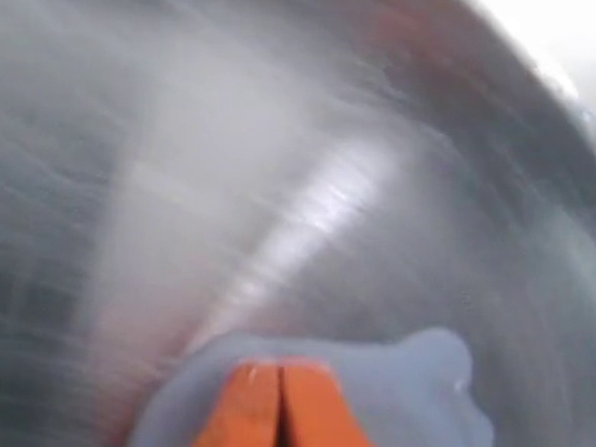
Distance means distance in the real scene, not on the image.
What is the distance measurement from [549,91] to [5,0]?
0.086 meters

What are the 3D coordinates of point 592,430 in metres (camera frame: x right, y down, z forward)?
(0.053, 0.038, 0.140)

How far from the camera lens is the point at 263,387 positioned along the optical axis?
0.105m

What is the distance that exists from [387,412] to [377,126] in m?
0.048

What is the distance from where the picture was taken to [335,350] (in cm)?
12.6

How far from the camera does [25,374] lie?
0.365ft

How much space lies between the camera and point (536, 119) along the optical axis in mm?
125

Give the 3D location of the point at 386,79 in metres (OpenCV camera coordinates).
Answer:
(0.014, -0.023, 0.120)

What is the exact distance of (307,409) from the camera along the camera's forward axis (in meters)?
0.100

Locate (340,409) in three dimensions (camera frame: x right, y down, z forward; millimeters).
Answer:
(6, 25, 101)

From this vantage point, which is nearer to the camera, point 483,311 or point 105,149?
point 105,149

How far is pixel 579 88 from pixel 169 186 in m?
0.075

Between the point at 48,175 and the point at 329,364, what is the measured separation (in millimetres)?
54

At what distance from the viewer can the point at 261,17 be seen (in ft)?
0.368

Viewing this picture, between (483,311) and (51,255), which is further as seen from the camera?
(483,311)

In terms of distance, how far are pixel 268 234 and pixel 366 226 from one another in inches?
0.66

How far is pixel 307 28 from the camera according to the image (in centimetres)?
11.5

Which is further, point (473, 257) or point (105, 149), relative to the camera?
point (473, 257)

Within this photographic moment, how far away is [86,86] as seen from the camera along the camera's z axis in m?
0.108

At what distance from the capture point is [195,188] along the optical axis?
0.115m
